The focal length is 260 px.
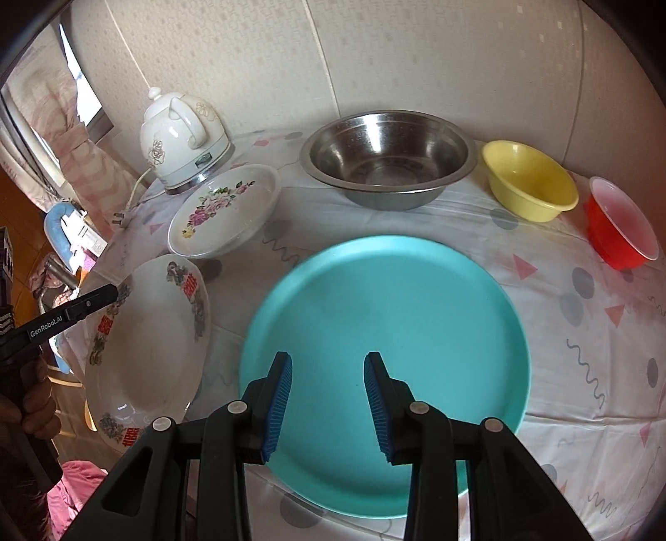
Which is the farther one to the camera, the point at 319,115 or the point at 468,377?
the point at 319,115

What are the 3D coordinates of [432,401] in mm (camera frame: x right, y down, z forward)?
(67, 71, 143)

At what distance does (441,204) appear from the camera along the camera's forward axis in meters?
0.223

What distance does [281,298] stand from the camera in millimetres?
202

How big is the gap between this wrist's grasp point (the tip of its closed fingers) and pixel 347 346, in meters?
0.048

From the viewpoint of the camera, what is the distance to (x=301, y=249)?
233mm

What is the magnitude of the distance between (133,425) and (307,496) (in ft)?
0.541

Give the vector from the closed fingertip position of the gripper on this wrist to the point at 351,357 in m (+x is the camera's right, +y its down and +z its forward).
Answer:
(0.015, 0.009, 0.042)

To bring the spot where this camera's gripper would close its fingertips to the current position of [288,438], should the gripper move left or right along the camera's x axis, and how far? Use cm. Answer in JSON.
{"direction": "left", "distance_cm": 2.7}

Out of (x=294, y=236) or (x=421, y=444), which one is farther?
(x=294, y=236)

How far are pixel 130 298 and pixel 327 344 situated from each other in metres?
0.233

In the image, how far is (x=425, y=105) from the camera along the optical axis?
0.289 meters

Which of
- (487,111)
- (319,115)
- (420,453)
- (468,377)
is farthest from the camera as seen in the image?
(319,115)

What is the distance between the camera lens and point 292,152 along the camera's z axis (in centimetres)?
33.7

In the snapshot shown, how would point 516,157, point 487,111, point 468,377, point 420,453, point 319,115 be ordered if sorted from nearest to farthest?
point 420,453 < point 468,377 < point 516,157 < point 487,111 < point 319,115

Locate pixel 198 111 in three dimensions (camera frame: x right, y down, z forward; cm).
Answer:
(-20.7, -28.9, 29.8)

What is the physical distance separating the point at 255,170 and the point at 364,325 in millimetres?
247

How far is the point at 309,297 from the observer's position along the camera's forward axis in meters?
0.201

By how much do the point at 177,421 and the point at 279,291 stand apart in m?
0.127

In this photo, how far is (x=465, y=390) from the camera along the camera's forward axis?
14.1 centimetres

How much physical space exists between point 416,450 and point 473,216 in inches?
8.64

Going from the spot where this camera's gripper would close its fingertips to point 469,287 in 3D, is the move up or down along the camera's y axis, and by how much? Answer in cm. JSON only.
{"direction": "up", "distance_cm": 3.9}

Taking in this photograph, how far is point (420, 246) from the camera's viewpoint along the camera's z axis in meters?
0.195

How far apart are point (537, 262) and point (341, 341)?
7.31 inches

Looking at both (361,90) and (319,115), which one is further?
(319,115)

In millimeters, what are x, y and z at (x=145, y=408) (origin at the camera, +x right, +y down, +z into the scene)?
(-175, 113, 181)

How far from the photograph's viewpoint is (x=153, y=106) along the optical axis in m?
0.262
